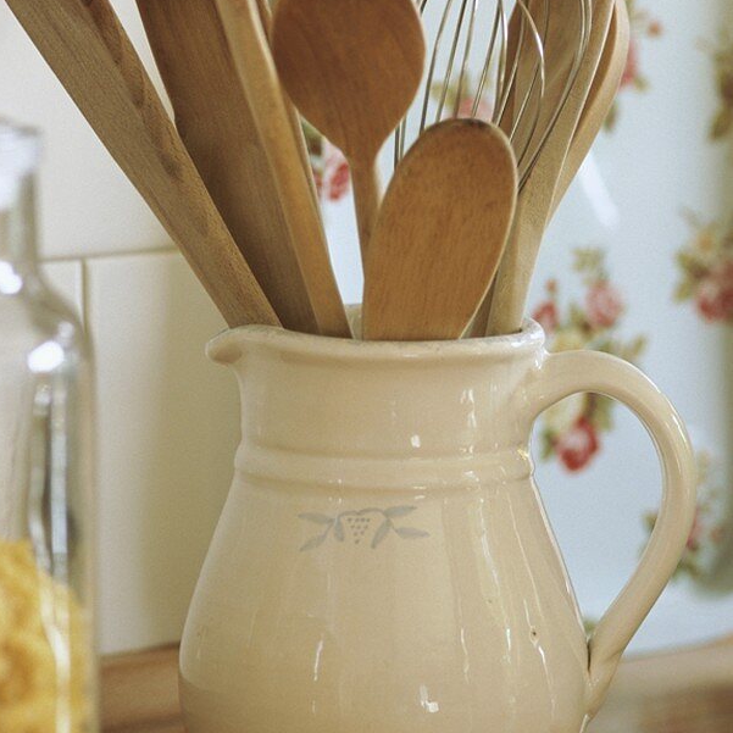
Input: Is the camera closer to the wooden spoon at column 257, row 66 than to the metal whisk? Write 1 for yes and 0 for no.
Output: 1
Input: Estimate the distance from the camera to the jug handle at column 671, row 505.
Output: 88.9 cm
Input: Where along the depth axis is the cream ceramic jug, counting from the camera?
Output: 84.0 cm
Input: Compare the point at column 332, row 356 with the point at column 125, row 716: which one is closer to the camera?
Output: The point at column 332, row 356
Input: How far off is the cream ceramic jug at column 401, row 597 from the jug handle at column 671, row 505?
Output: 11.0 cm
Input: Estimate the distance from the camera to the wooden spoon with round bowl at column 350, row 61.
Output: 79.4 cm
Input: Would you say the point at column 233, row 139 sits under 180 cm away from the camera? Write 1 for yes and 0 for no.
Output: 1
